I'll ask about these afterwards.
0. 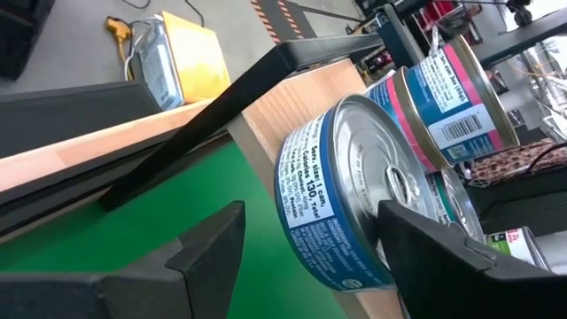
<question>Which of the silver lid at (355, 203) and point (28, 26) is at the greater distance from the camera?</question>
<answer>point (28, 26)</answer>
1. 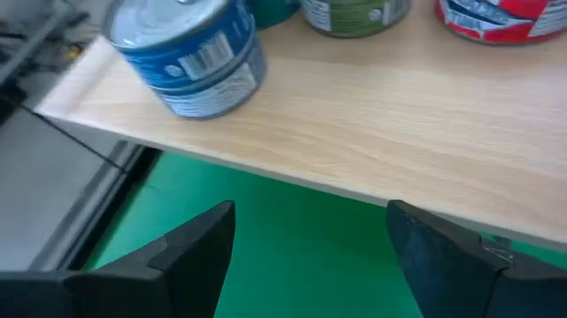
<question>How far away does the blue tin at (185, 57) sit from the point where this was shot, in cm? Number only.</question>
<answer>15.4</answer>
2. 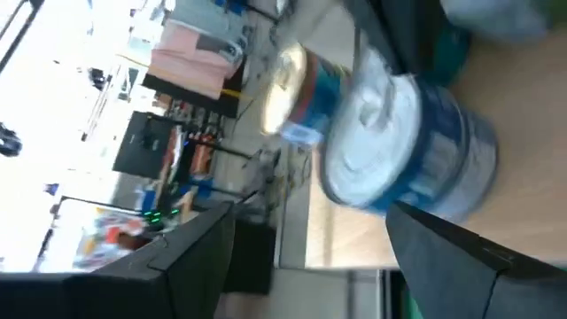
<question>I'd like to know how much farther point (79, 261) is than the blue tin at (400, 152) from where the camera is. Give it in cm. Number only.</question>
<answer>352.8</answer>
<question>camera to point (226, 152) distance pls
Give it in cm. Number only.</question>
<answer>357.1</answer>
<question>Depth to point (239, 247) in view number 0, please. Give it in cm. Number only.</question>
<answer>9.5</answer>
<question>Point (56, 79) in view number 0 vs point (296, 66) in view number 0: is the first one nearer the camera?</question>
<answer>no</answer>
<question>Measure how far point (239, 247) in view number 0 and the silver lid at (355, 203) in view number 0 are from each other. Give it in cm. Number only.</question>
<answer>4.2</answer>
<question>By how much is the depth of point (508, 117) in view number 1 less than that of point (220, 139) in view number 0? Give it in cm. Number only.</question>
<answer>16.3</answer>
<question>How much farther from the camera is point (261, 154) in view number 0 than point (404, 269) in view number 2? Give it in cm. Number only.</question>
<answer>3.5</answer>
